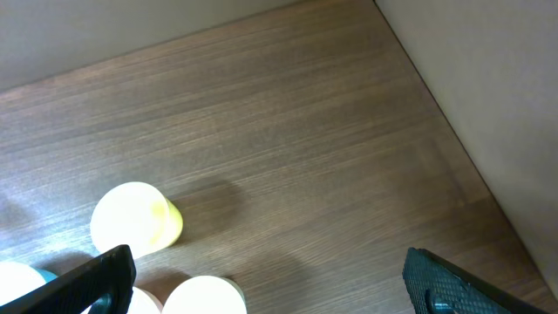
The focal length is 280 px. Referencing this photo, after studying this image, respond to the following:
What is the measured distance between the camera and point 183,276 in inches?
13.45

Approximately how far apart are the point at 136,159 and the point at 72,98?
0.464 ft

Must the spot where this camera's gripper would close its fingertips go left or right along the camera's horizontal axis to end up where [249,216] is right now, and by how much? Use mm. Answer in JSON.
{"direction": "left", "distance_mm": 34}

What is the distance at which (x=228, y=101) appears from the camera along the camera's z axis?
418 mm

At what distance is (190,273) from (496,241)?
0.393 metres

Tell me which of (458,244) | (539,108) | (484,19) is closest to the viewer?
(539,108)

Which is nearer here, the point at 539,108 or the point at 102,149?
the point at 539,108

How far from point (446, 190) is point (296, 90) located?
25.5 centimetres

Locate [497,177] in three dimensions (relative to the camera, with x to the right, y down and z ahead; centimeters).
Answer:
(28.6, 2.8, 36.3)

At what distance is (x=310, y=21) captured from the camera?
18.52 inches

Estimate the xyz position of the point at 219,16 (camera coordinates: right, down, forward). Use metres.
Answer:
(-0.090, -0.220, 0.442)

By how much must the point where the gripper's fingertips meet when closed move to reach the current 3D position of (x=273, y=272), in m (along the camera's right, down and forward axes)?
(-0.004, 0.108, 0.251)

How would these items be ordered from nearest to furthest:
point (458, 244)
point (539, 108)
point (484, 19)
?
point (539, 108)
point (484, 19)
point (458, 244)

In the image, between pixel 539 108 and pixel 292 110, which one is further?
pixel 292 110

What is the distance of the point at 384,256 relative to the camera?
355 mm

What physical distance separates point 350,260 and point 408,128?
0.208 meters

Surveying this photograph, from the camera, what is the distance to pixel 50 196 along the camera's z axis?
0.366 metres

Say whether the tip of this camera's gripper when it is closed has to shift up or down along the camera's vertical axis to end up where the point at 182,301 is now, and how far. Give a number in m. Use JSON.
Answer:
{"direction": "down", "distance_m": 0.097}

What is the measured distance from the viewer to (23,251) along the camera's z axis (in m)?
0.344

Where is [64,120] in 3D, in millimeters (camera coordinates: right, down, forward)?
(-302, -50, 400)

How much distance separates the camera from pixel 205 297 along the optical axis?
25.7 centimetres

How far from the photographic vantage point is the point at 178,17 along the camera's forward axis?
0.413m

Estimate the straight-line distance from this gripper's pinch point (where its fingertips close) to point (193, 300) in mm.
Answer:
203

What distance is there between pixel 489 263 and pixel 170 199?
0.418 metres

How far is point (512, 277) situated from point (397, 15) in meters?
0.403

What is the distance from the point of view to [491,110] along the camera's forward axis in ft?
1.103

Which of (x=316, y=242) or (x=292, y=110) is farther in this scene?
(x=292, y=110)
